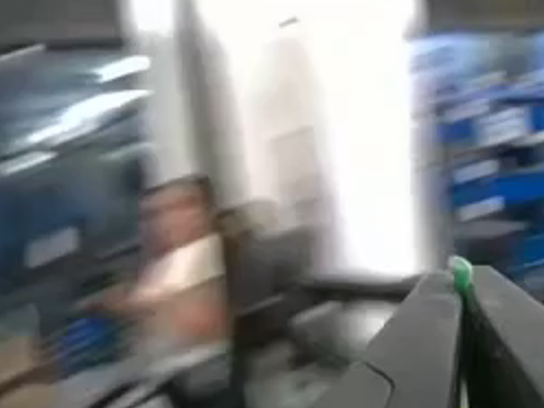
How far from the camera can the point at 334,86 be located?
13.052 ft

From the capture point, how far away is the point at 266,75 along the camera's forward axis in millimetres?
4054

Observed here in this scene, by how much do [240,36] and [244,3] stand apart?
18.1cm

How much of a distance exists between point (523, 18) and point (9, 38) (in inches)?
108.91

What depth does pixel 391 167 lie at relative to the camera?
3.907 meters

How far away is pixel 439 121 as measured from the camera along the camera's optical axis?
3874 mm

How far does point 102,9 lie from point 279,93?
104.5cm

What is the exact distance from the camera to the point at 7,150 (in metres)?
3.669

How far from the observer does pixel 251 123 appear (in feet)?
13.388

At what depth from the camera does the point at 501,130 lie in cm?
378.8

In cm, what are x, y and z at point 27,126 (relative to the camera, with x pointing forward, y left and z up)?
(371.4, 117.9, 38.8)

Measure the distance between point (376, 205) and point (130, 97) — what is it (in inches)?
55.79

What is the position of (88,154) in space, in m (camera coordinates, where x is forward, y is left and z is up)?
(3.705, 0.886, 0.249)

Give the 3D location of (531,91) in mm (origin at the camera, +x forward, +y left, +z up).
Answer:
(3754, -1439, 627)

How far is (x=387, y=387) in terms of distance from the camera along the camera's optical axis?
68 mm

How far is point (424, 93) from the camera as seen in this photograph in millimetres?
3887
